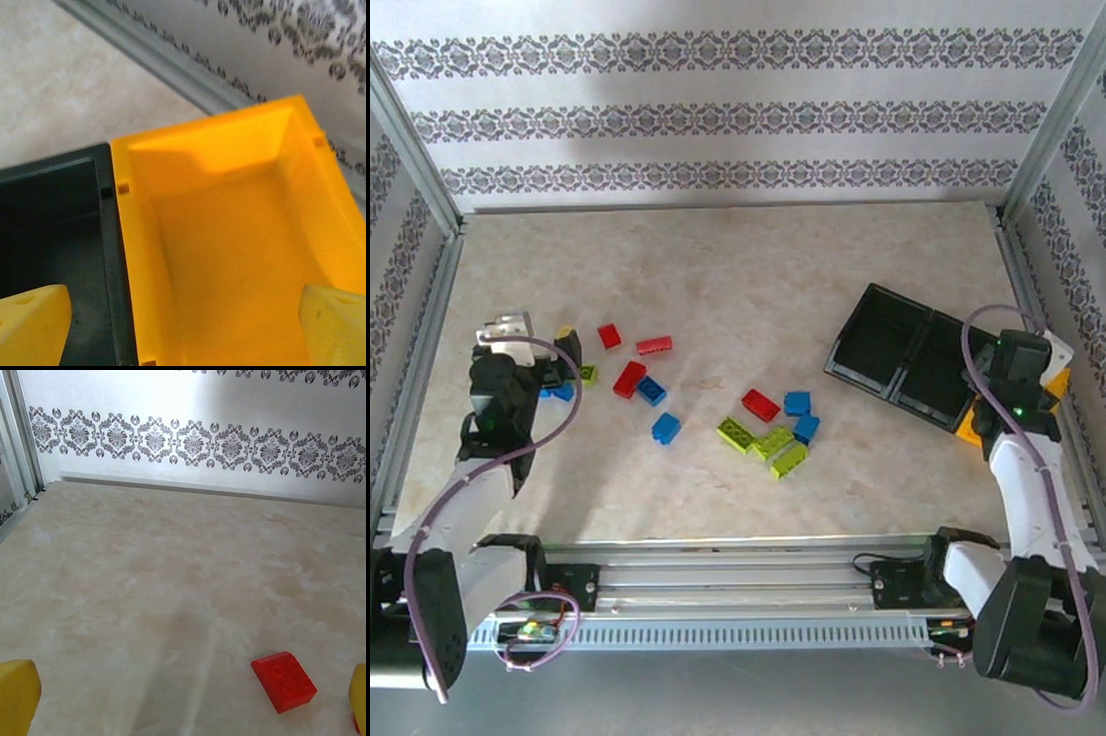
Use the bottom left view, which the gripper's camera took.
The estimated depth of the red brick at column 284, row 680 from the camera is 249 mm.
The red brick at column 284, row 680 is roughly 35 mm across.
